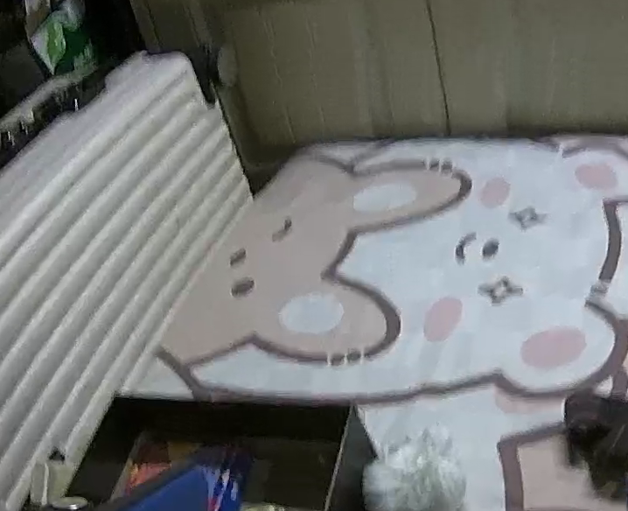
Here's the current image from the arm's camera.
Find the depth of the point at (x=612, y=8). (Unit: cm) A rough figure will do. The point at (x=612, y=8) has a depth from the camera of 58 cm.
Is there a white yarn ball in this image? Yes.
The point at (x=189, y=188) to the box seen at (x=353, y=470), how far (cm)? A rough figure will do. Going straight from the point at (x=189, y=188) to the box seen at (x=353, y=470) covers 38 cm.
